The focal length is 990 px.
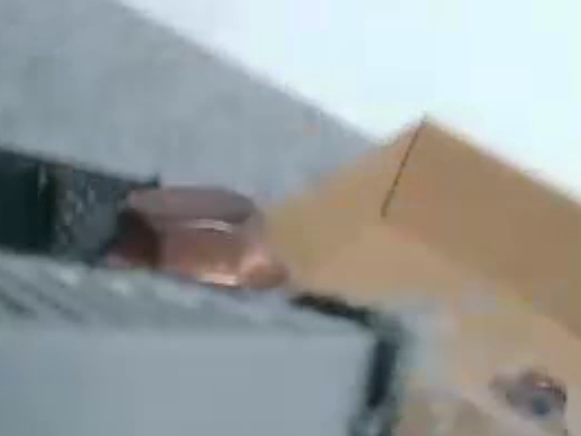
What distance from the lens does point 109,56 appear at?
508mm

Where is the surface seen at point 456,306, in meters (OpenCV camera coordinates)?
(0.066, 0.035, 0.400)

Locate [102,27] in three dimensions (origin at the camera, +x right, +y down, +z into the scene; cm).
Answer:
(-10.1, -10.2, 53.6)

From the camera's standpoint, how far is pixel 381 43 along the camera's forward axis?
50.0 cm

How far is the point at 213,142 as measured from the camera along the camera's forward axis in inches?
18.23

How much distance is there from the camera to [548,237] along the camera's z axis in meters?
0.404

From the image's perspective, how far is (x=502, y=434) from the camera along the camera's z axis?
27.0 cm

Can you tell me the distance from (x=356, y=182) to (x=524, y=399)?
101mm

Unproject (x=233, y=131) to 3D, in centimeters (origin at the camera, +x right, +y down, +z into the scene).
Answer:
(-2.8, -4.1, 47.7)

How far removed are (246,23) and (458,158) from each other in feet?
0.570

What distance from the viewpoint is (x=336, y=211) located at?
378 mm

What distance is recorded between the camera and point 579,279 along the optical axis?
15.86 inches

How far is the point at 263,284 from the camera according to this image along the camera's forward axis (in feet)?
0.335

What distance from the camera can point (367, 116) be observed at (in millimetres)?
516
